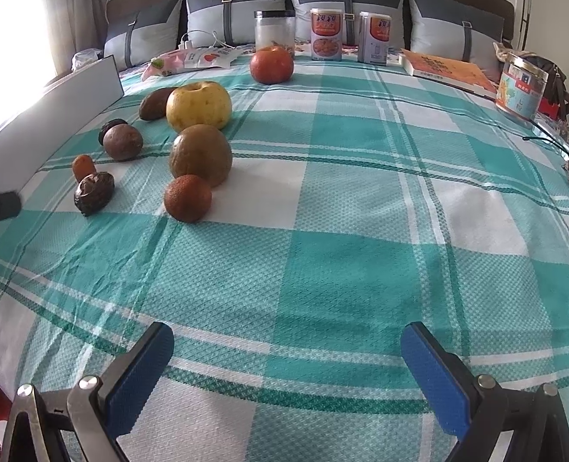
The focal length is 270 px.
- Camera-to-point at column 200, row 184 range? No need to be exact.
- about 163 millimetres
- Say whether the point at column 405, row 313 sits closer to the lens than the point at column 439, row 396 does.
- nope
- Who is nearer to the camera, the point at column 249, row 259 or the point at column 176, row 349?
- the point at column 176, row 349
- how far is the point at column 238, row 350 from the point at column 200, row 184 in real life
No need to be exact.
- about 103 millimetres
- How long would a straight line from the point at column 439, row 396 to the point at column 378, row 251 be? No need to be exact.
- about 93 millimetres
